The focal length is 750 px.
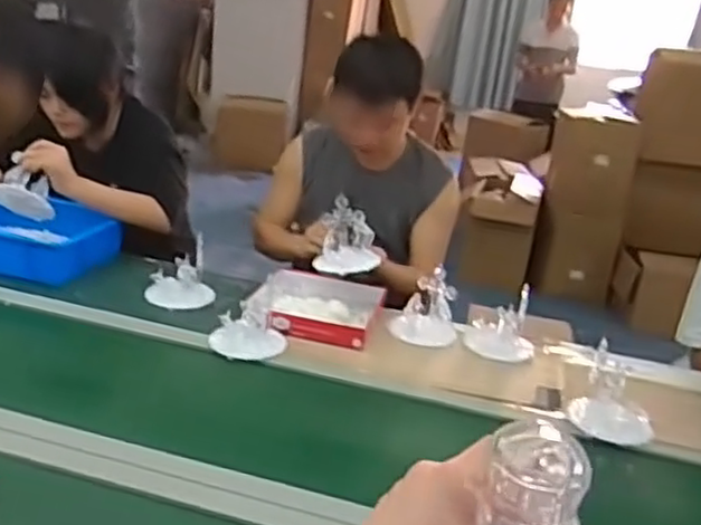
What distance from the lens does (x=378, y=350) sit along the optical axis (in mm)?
1394

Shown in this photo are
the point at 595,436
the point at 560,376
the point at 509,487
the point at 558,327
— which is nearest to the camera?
the point at 509,487

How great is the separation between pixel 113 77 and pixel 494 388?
1092 mm

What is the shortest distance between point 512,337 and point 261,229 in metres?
0.68

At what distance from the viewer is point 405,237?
1785mm

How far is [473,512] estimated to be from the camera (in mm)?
420

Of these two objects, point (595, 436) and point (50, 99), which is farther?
point (50, 99)

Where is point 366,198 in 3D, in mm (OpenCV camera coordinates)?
(37, -152, 1770)

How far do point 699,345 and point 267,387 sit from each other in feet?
2.90

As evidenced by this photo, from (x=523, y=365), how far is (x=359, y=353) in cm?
30.1

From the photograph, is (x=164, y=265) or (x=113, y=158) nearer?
(x=164, y=265)

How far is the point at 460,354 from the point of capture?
4.584 ft

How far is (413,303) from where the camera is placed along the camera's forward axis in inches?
58.32

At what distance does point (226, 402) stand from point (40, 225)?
0.61m

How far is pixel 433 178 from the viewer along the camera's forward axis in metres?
1.74

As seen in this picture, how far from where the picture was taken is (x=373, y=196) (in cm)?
177.0

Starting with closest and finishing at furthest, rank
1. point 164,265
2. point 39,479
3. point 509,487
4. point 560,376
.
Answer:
1. point 509,487
2. point 39,479
3. point 560,376
4. point 164,265

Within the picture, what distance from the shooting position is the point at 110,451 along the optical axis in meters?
0.92

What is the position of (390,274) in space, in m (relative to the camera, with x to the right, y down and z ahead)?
(0.082, 0.024, 1.534)

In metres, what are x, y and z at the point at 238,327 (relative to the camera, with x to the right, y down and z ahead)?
(-0.194, 0.113, 1.288)

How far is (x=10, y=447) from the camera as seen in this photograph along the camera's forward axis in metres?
0.88

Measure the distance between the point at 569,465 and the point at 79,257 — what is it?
4.422ft

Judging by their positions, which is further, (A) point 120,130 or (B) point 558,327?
(B) point 558,327
